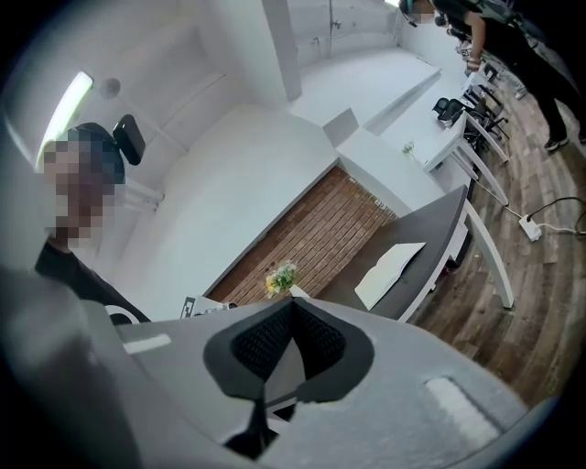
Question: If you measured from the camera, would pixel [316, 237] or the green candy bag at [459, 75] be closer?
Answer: This image doesn't seem to have a green candy bag in it.

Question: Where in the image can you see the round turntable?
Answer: I can't answer that: there isn't a round turntable in the photo.

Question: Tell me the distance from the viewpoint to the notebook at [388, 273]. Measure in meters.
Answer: 0.410 m

